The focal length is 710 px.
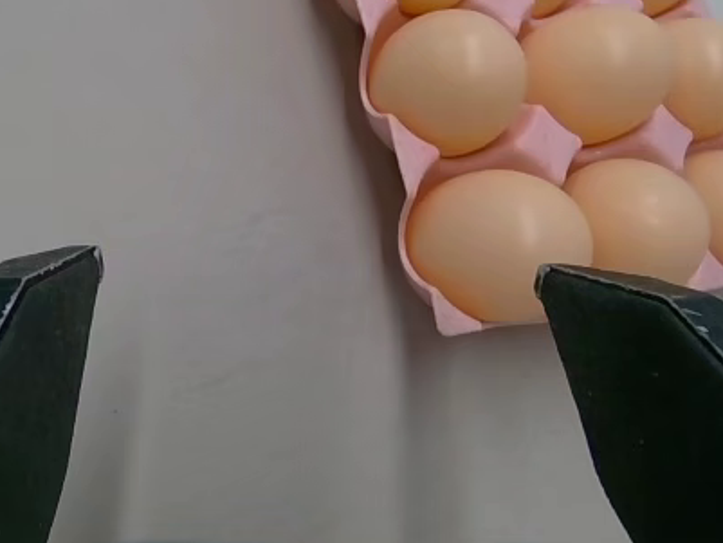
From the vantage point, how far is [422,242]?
18.3cm

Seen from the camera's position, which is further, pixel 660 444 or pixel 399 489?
pixel 399 489

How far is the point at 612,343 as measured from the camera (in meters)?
0.090

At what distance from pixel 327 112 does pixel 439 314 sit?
0.078m

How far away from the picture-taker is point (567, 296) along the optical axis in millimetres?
101

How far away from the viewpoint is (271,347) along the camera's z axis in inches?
7.12

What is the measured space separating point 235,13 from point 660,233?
0.454 feet

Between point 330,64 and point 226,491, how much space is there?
0.439ft

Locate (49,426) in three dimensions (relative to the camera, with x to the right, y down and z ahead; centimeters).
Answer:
(-3.5, 1.8, 7.7)

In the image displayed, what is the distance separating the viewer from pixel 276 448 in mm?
173

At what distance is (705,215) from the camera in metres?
0.199

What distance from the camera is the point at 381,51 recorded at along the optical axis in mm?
194

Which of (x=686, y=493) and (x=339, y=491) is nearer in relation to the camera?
(x=686, y=493)

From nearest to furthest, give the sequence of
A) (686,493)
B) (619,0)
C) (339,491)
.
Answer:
(686,493) → (339,491) → (619,0)

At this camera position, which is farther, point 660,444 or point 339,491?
point 339,491

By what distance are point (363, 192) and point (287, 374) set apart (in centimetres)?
6.2

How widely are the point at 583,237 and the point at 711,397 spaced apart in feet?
0.367

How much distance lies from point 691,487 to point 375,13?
0.493 ft

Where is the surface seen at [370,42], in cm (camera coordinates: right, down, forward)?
(0.2, -6.3, 19.2)

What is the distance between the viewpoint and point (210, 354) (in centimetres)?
17.3

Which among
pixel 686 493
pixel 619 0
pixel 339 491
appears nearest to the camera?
pixel 686 493

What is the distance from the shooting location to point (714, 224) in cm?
21.7

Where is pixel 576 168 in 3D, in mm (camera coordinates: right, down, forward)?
(61, -30, 210)
